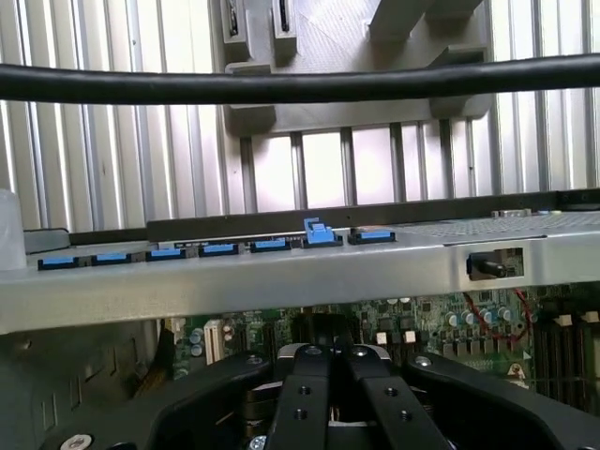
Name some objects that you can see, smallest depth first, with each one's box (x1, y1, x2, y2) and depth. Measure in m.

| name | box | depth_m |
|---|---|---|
| blue plastic clip | [42, 257, 75, 265] | 0.138 |
| blue plastic clip | [96, 253, 128, 262] | 0.139 |
| blue plastic clip | [202, 244, 234, 254] | 0.141 |
| blue plastic clip | [151, 248, 182, 258] | 0.141 |
| blue plastic clip | [360, 231, 392, 240] | 0.143 |
| blue plastic clip | [255, 239, 286, 249] | 0.144 |
| blue plastic clip | [304, 218, 337, 245] | 0.155 |
| green circuit board | [173, 286, 577, 387] | 0.277 |

